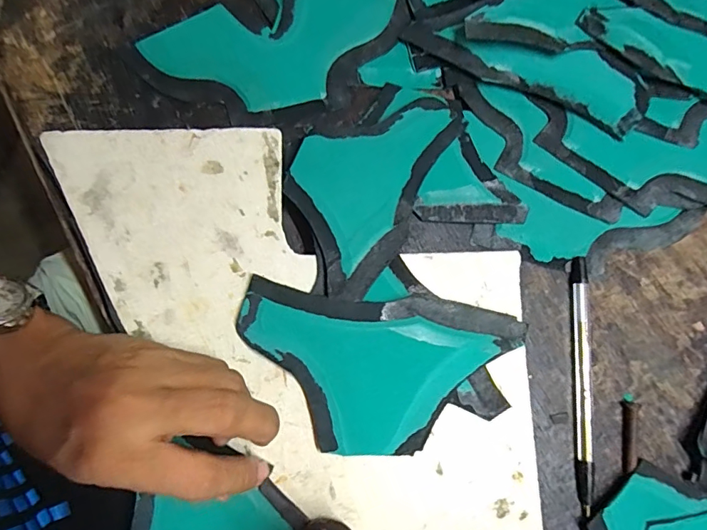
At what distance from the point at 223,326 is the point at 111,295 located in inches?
2.58

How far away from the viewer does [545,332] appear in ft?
0.964

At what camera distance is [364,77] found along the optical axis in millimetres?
312

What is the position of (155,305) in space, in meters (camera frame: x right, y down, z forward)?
(-0.111, 0.023, 0.252)

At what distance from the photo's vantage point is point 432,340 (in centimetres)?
25.2

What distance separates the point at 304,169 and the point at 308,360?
115 millimetres

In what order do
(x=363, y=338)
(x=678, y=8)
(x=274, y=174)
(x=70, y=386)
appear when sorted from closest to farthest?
(x=70, y=386)
(x=363, y=338)
(x=274, y=174)
(x=678, y=8)

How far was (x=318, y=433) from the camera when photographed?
0.808 feet

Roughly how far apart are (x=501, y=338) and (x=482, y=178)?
10.1 centimetres

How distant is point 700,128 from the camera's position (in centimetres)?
31.6

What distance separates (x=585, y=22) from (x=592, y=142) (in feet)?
0.239

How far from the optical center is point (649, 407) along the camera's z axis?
11.42 inches

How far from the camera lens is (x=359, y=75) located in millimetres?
311

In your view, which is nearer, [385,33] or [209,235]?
[209,235]

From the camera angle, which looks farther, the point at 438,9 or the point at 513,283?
the point at 438,9

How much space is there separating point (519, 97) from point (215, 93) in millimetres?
196

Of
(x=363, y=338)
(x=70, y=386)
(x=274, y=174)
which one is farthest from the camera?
(x=274, y=174)

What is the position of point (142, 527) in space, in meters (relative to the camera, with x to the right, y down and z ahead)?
(-0.110, 0.137, 0.234)

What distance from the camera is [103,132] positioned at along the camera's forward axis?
10.55 inches

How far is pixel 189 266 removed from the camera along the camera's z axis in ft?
0.845

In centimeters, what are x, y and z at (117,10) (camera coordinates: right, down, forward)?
(-16.1, -17.4, 30.4)

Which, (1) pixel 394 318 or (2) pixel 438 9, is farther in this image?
(2) pixel 438 9

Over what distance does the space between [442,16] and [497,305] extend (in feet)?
0.627
